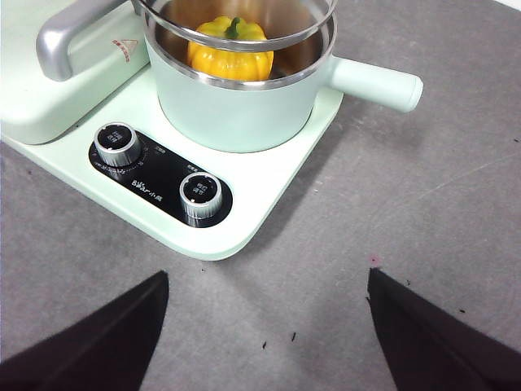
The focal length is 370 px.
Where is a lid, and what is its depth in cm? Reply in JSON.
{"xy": [288, 22], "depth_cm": 33.9}
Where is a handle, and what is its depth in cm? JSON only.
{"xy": [396, 90], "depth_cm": 30.8}
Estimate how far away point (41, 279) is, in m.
0.314
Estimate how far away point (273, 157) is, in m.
0.339
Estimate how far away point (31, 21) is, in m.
0.339
